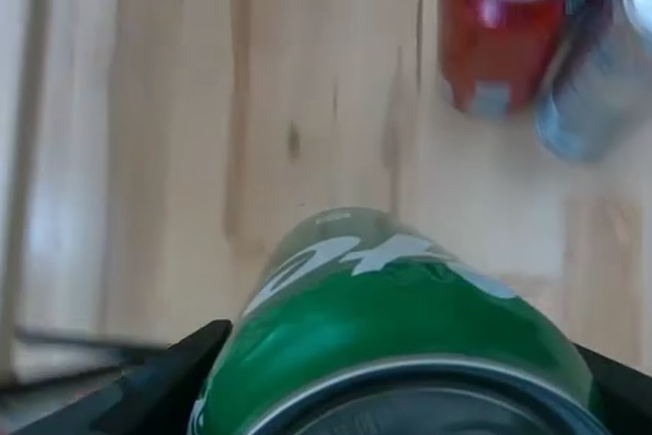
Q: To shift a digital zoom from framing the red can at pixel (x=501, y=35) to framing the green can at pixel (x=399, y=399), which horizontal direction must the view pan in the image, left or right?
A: left
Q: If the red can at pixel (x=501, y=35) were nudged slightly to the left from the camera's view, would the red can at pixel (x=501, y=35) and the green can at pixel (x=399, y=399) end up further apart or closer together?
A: closer together
